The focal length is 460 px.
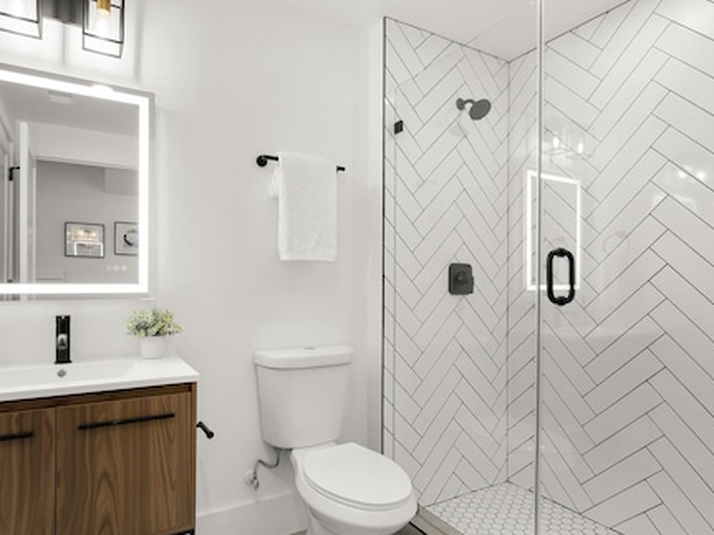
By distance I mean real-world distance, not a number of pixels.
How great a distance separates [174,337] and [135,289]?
0.80 ft

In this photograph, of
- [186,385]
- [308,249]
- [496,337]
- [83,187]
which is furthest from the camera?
[496,337]

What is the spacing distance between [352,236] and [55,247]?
1.27 metres

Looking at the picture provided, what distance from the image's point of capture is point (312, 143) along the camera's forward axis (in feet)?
7.24

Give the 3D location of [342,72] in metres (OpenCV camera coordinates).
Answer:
(-0.08, -0.97, 2.32)

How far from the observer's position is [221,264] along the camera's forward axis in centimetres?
193

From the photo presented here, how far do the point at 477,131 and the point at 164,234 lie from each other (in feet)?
5.21

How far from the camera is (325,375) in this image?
6.41 feet

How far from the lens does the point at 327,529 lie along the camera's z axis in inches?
62.9

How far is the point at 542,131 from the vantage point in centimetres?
209

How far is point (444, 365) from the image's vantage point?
2332 millimetres

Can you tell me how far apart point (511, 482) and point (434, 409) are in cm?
59

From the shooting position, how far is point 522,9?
2.16 metres

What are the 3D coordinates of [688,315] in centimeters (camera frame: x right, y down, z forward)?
(132, 20, 190)

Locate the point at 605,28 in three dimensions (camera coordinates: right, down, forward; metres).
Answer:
(1.11, -1.07, 2.16)

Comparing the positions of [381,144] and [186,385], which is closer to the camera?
[186,385]

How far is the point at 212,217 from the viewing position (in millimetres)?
1916

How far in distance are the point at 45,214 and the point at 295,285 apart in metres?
1.02

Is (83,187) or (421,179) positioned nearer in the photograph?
(83,187)

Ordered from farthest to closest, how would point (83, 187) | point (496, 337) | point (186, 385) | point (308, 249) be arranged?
point (496, 337)
point (308, 249)
point (83, 187)
point (186, 385)

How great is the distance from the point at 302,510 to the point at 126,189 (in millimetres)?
1599

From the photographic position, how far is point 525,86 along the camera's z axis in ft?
7.57

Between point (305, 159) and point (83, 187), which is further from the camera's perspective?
point (305, 159)
